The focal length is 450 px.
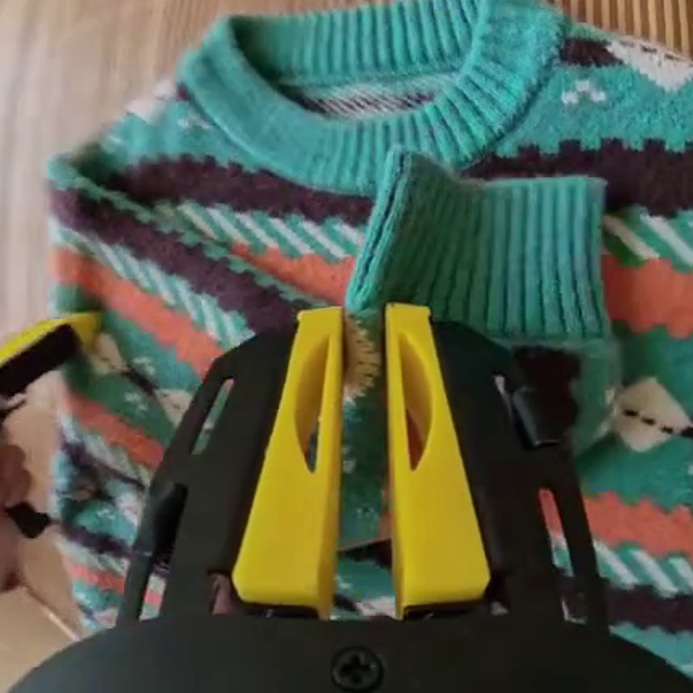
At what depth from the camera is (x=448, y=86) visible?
0.523 feet

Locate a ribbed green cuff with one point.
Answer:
(485, 250)

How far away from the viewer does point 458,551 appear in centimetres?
6.5

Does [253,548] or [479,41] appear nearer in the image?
[253,548]

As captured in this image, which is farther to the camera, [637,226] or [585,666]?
[637,226]

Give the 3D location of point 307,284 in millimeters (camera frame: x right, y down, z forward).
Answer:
(-17, -27, 196)

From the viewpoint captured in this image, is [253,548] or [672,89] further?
[672,89]

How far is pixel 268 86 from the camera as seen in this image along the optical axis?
0.622ft

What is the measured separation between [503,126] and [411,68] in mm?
48

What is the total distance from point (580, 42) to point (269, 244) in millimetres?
157

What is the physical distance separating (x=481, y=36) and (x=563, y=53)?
33 mm

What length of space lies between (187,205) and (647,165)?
211 millimetres

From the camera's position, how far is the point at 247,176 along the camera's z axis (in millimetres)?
204

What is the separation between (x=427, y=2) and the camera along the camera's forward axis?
0.154m

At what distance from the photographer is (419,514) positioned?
7.1cm

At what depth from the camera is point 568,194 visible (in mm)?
139

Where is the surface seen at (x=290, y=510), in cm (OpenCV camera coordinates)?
(-0.9, 2.7, 7.2)

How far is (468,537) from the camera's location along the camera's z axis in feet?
0.220
